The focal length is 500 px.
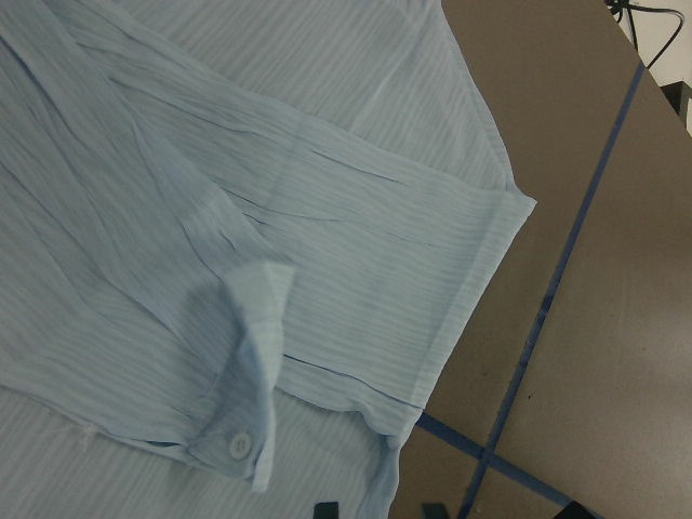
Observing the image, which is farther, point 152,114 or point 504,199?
point 504,199

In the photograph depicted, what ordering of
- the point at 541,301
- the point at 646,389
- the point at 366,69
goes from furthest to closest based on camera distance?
the point at 646,389 > the point at 541,301 > the point at 366,69

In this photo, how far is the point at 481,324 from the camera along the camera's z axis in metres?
0.369

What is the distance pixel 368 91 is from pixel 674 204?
1.274ft

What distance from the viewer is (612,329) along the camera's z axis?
460 millimetres

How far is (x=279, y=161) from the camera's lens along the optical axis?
281 millimetres

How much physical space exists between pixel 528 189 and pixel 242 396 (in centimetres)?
27.1

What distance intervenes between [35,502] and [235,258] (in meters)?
0.141

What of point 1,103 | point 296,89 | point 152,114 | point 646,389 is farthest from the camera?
point 646,389

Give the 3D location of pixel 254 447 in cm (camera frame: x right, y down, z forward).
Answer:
(-4.9, 9.9, 27.0)

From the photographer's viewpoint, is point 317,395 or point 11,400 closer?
point 11,400

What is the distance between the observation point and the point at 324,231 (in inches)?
11.68

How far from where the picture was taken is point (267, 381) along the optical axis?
27.5cm

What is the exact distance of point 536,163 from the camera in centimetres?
40.3

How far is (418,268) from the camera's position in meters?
0.334

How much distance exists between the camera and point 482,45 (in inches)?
14.52

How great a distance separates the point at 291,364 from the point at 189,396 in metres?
0.057

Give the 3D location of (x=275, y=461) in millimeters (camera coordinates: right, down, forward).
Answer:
(-39, 109, 277)

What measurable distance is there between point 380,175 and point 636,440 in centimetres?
38.0

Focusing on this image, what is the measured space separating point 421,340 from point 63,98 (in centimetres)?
23.9

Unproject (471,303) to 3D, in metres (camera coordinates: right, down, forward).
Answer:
(0.087, 0.028, 0.349)

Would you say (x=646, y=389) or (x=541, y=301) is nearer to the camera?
(x=541, y=301)

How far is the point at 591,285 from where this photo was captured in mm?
442
